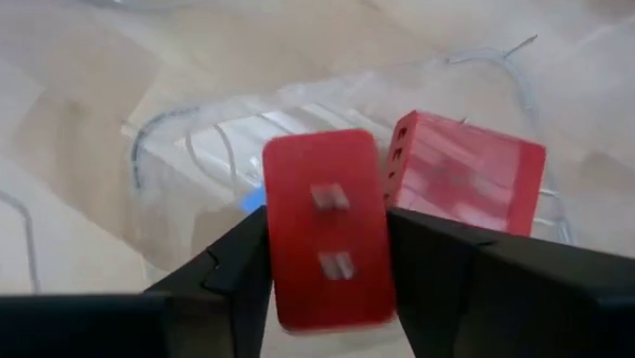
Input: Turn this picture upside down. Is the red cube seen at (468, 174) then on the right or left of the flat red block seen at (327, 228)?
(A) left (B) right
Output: (A) left
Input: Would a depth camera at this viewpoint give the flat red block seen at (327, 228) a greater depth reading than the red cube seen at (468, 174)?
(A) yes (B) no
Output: (B) no
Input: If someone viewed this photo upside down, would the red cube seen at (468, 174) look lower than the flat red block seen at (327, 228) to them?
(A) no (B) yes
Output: (B) yes
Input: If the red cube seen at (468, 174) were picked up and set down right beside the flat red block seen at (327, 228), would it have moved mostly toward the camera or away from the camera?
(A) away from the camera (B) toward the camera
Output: (B) toward the camera
